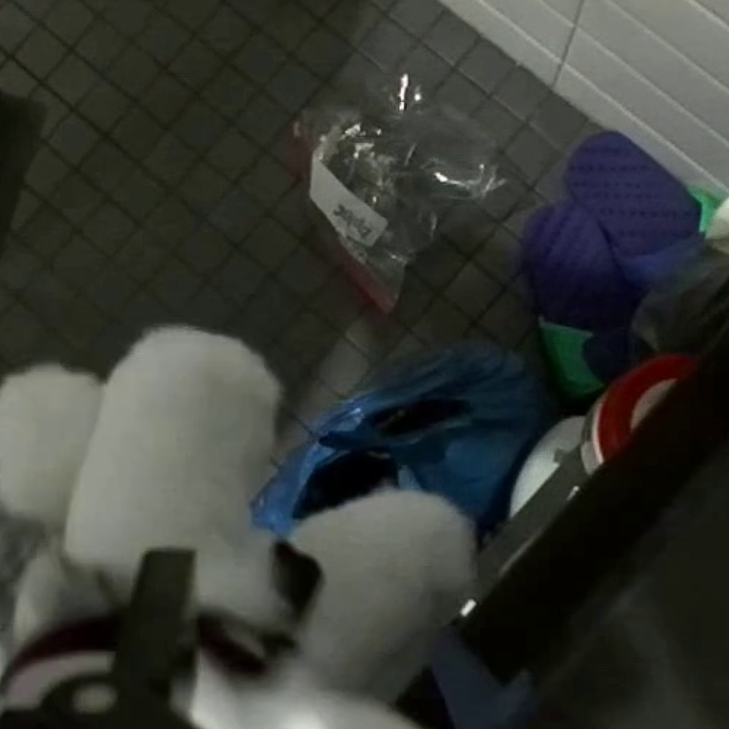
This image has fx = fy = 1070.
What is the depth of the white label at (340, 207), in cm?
113.1
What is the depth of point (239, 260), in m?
1.20
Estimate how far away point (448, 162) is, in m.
1.07
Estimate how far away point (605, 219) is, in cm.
113.6
